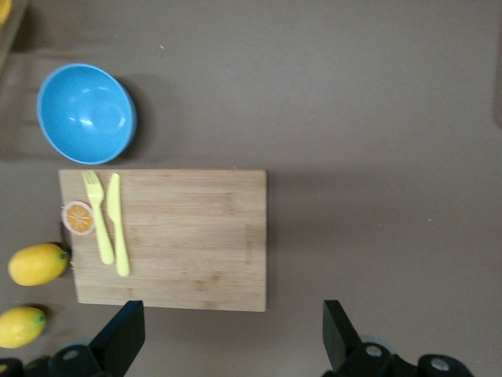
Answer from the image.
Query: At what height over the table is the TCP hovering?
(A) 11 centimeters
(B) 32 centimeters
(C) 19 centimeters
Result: B
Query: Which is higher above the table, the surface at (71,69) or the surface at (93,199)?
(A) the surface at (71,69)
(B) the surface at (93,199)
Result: A
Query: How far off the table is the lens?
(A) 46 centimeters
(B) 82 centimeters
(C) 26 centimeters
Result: A
